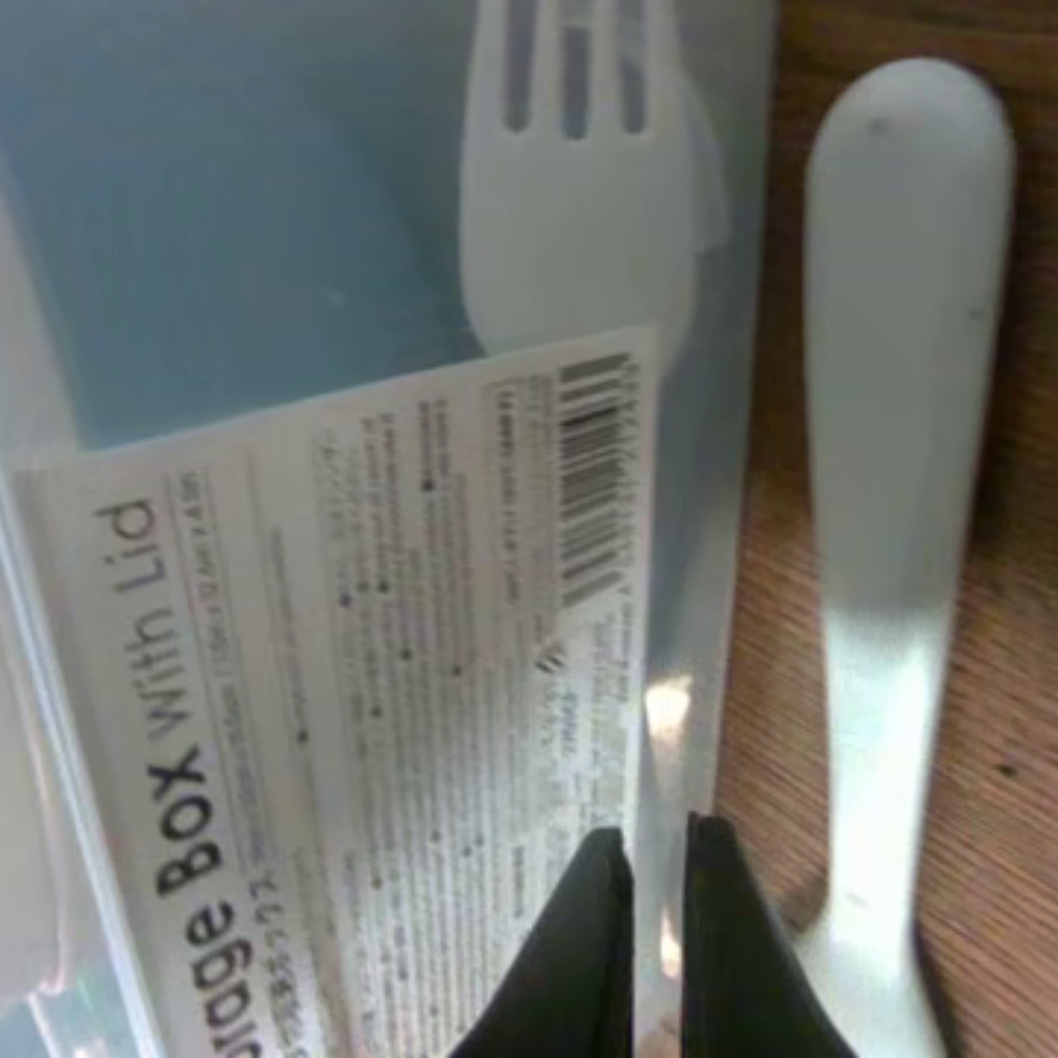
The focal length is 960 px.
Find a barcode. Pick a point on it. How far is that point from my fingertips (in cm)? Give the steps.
Where the fingertips would meet: at (630, 876), depth: about 9.5 cm
Barcode: at (598, 380), depth: about 9.8 cm
Ahead = object depth - fingertip depth = 9.8 - 9.5 = 0.3 cm
Right of the fingertips: about -0.3 cm
Down from the fingertips: about -5.0 cm
Distance = sqrt(ahead^2 + right^2 + down^2) = sqrt(0.3^2 + (-0.3)^2 + (-5.0)^2) = 5.0 cm
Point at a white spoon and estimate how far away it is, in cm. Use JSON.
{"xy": [912, 160], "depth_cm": 9.6}
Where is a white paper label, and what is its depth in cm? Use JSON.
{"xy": [351, 562], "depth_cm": 8.1}
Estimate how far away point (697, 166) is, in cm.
11.7
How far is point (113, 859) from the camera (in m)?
0.073
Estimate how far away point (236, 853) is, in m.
0.080
